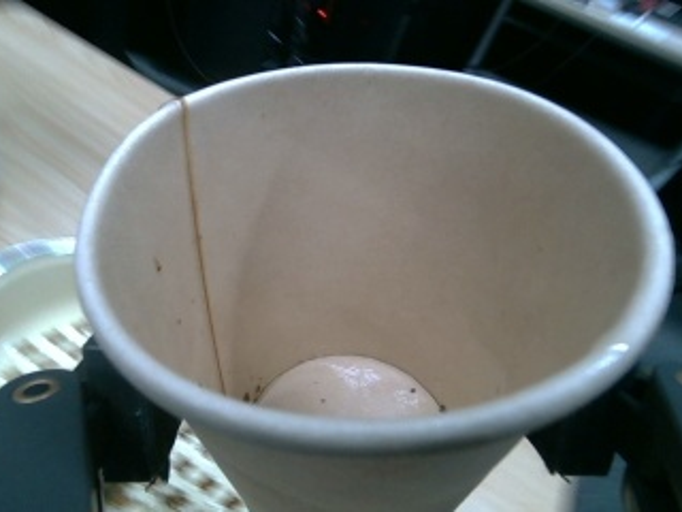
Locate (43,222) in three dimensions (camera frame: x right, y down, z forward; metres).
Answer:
(-0.237, -0.026, 0.349)

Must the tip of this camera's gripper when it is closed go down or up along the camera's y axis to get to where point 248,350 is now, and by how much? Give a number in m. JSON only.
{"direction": "down", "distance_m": 0.023}

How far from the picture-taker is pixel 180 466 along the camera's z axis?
0.158 metres

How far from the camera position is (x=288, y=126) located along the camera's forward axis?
0.101 metres

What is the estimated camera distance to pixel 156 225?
0.267ft

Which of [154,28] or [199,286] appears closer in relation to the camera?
[199,286]

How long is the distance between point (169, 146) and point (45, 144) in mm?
422

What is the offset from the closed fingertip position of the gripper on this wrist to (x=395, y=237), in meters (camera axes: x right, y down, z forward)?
(0.016, -0.011, 0.016)

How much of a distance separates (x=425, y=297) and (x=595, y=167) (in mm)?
66

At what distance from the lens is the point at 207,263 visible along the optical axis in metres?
0.106

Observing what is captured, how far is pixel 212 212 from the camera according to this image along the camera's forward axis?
3.92 inches

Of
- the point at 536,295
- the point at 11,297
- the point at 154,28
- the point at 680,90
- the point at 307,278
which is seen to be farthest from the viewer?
the point at 680,90

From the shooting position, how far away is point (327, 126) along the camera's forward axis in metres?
0.105

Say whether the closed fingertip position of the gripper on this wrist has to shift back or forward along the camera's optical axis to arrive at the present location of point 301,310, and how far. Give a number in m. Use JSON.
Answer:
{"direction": "forward", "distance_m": 0.037}

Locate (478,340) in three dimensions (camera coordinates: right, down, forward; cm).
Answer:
(3.4, 2.1, 11.8)

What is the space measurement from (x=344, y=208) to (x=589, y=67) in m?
2.007

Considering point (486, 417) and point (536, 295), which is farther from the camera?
point (536, 295)

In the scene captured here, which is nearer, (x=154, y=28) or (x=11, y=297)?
(x=11, y=297)

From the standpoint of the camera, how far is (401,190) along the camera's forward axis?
117 mm

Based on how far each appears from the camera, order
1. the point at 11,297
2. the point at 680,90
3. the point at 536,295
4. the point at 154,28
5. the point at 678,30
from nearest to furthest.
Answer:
1. the point at 536,295
2. the point at 11,297
3. the point at 678,30
4. the point at 154,28
5. the point at 680,90

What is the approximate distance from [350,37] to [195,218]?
1.981 metres

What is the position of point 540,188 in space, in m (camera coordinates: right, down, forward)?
(0.036, -0.012, 0.088)

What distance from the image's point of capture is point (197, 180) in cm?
9.1

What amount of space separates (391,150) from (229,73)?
176.5 centimetres

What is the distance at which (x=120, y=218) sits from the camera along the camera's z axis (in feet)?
0.230

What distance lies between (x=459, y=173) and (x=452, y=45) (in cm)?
199.2

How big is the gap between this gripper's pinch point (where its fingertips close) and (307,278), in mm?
31
